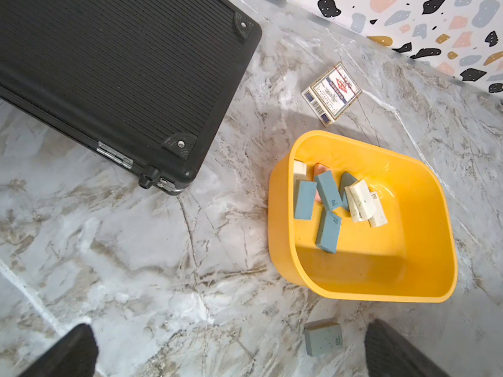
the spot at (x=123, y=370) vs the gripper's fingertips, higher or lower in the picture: lower
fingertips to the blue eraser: 0.280 m
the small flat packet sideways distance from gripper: right 0.144 m
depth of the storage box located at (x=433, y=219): 0.372 m
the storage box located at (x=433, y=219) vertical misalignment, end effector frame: down 0.127 m
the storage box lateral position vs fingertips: right 0.267 m
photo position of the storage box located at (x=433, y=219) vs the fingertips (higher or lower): higher
